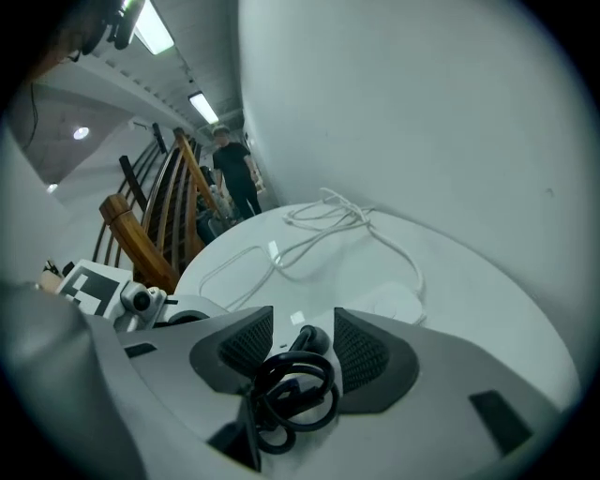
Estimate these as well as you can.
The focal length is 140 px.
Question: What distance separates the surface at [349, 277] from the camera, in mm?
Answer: 200 millimetres or so.

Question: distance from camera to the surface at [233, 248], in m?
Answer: It's about 0.409 metres away.

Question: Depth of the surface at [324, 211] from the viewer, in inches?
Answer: Its depth is about 16.3 inches.

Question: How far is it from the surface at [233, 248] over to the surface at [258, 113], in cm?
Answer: The distance is about 147.9 centimetres.

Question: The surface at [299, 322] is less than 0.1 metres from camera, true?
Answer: no

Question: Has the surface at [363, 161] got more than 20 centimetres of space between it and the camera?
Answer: yes

